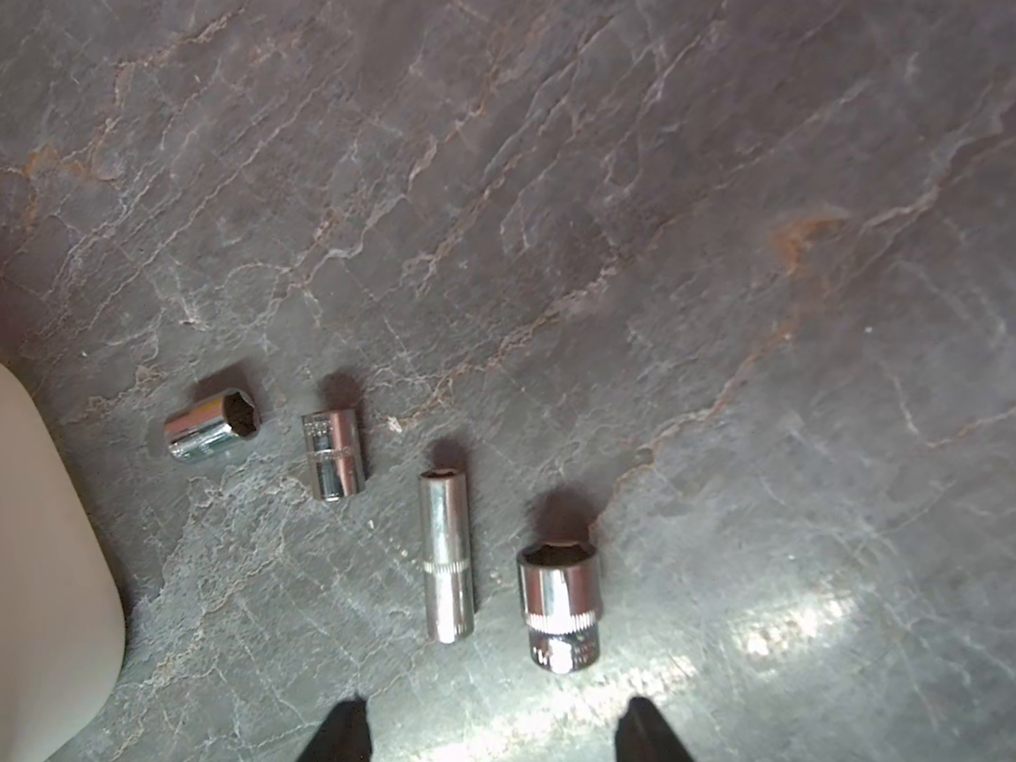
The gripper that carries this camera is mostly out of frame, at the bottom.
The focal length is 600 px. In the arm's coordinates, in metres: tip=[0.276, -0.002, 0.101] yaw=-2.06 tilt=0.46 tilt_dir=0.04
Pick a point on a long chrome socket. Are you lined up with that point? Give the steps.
Long chrome socket: pixel (445, 558)
Spot straight below the gripper: (551, 579)
Gap right in the image ≈ -0.034 m
Gap up in the image ≈ -0.001 m
Image right, in the arm's axes = (cos(yaw), sin(yaw)) = (cos(-2.06), sin(-2.06)) = (-0.470, -0.883)
Image up, in the arm's axes = (-sin(yaw), cos(yaw)) = (0.883, -0.470)
Move = gap right × image right + gap up × image up = -0.034 × (-0.470, -0.883) + (-0.001) × (0.883, -0.470) = (0.015, 0.030) m
New position = tip + move = (0.276, -0.002) + (0.015, 0.030) = (0.291, 0.028) m
Distance to move = √(0.015² + 0.030²) = 0.034 m
Lined up (within 0.02 m)? 0.034 ≥ 0.02, so no
